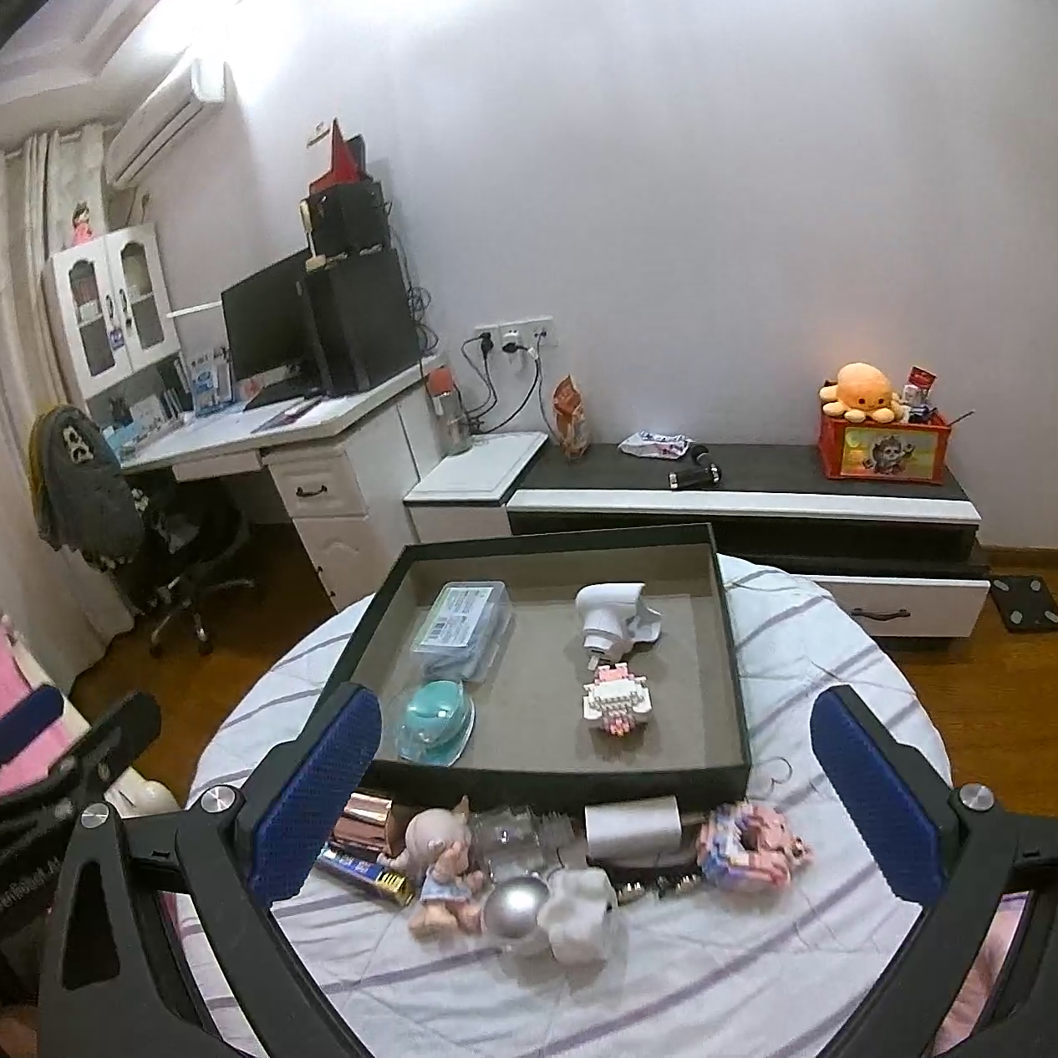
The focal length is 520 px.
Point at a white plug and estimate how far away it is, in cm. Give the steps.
Location: (615, 616)
Endpoints: (612, 583), (627, 656)
Size in pixels = sqrt((627 - 612)^2 + (656 - 583)^2) = 75 px
True size: about 5.4 cm
Depth = focal length * true size / size in pixels = 520 * 5.4 / 75 = 37.4 cm
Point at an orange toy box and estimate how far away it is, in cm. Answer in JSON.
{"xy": [887, 445], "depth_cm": 108.2}
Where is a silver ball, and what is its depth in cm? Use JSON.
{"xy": [519, 908], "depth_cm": 20.2}
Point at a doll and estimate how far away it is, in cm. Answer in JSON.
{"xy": [439, 871], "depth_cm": 22.4}
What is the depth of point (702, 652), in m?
0.377
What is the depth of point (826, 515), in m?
1.056
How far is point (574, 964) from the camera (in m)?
0.199
